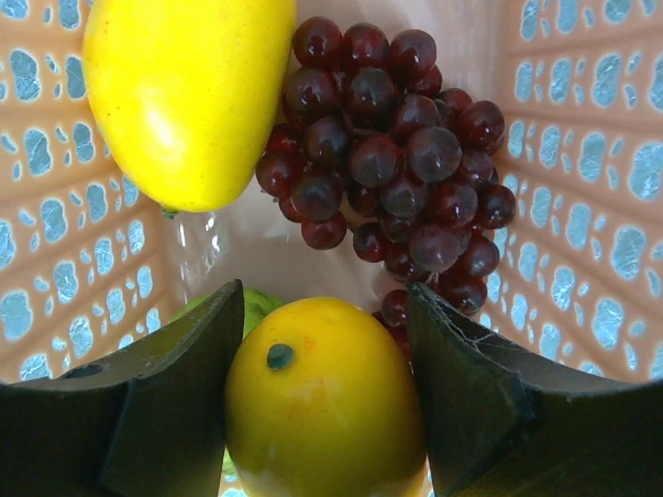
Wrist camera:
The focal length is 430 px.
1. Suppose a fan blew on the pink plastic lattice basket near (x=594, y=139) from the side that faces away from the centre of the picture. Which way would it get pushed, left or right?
left
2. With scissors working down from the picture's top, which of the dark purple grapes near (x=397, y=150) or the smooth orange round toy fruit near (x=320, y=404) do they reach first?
the dark purple grapes
